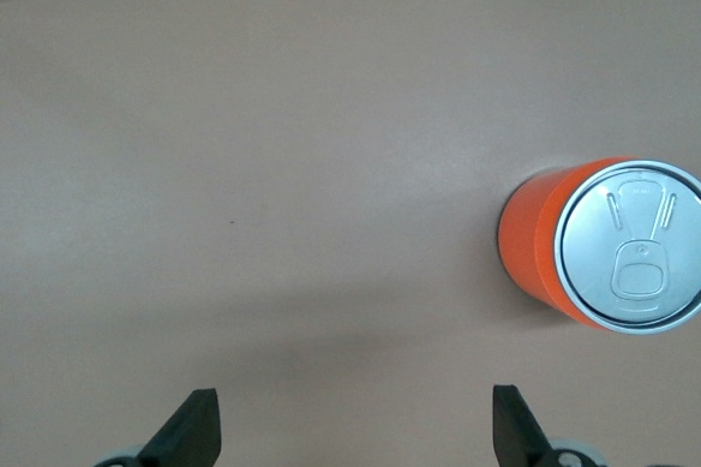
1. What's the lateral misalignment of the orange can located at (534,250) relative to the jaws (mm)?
167 mm to the right, more or less.
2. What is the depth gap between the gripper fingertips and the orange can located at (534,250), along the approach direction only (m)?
That'd be 0.318 m.
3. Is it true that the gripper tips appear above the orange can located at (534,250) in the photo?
No.
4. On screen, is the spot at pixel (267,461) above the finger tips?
No.
